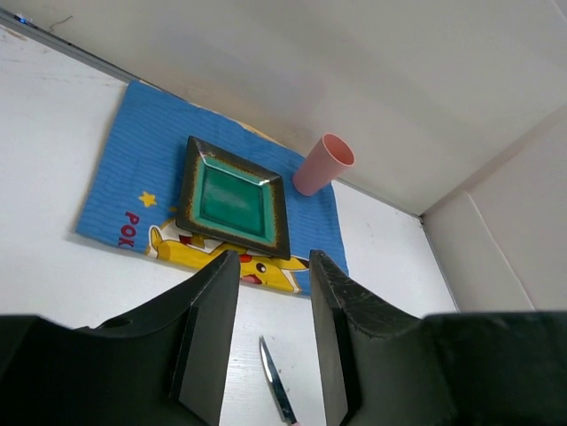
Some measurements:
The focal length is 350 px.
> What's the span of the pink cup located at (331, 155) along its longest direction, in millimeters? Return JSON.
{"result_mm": 140}
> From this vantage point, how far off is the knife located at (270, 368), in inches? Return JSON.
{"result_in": 18.9}
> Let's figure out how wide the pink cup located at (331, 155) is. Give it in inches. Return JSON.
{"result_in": 2.7}
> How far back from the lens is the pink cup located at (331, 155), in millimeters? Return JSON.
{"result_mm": 670}
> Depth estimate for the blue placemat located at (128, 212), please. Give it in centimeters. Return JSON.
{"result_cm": 48.4}
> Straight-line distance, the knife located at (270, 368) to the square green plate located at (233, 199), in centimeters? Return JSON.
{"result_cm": 28.8}
